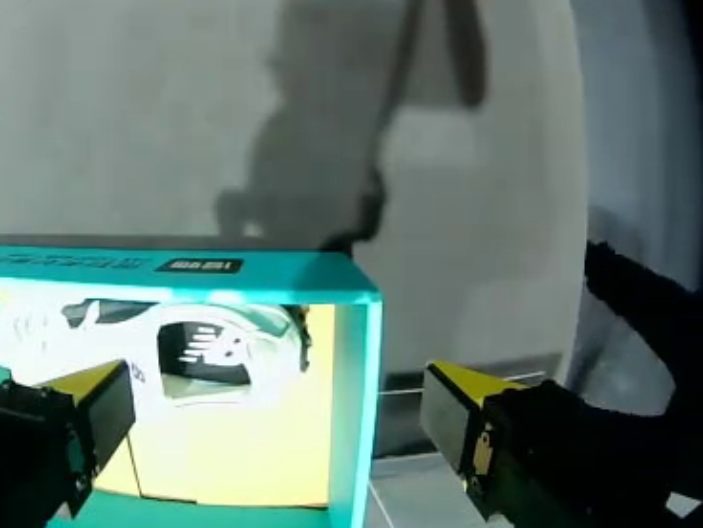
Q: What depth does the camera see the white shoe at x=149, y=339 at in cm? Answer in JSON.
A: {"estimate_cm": 23.8}
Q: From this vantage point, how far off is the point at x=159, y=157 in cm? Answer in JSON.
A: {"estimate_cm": 31.1}
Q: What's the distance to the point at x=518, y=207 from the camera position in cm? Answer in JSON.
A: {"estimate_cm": 37.4}
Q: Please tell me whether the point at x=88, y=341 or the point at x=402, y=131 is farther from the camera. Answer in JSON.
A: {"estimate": "point at x=402, y=131"}
